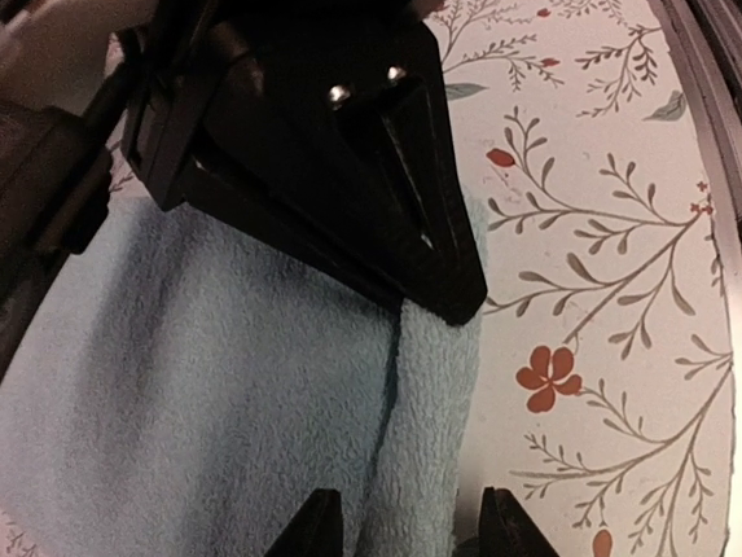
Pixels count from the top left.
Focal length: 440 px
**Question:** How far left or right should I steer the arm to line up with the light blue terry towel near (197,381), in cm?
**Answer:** 7.0 cm to the left

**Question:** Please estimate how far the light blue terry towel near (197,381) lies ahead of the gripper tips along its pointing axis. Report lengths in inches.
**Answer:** approximately 1.7 in

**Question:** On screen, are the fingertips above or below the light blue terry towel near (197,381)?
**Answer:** below

